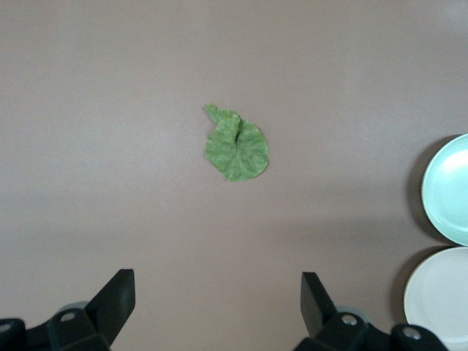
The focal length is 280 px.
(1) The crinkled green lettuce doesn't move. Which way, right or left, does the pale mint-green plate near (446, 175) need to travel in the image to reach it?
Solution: left
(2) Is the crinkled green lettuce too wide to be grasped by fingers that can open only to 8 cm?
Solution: Yep
